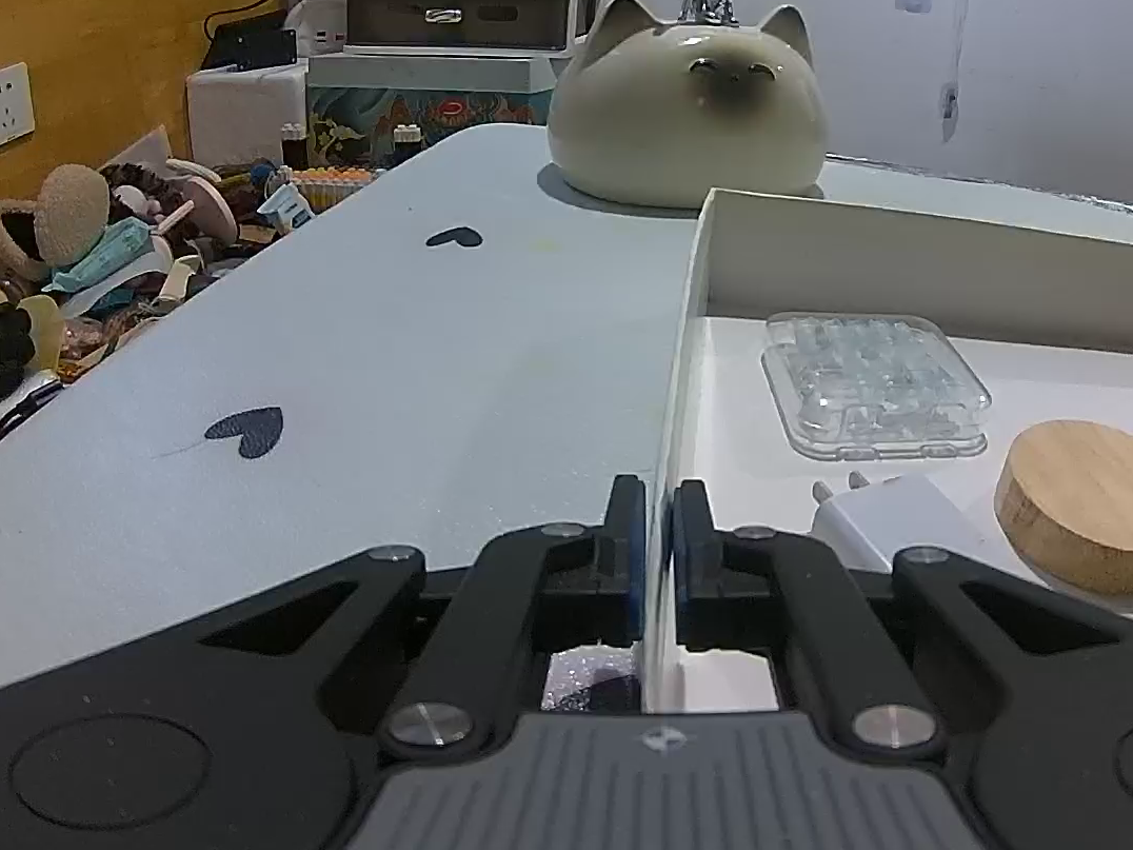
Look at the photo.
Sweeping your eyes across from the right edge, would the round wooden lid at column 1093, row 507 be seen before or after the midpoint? Before
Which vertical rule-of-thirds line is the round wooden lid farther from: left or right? Left
